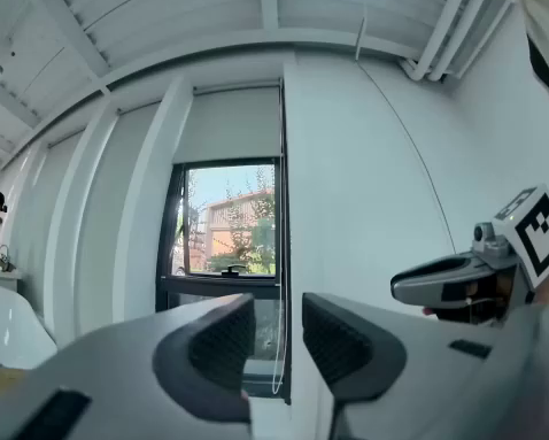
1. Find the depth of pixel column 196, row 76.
107.3 cm
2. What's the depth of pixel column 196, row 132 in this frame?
106.8 cm
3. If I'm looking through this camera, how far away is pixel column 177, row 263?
108.6 cm
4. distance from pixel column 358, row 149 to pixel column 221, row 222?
95.1 cm
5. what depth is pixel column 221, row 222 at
115.5 cm
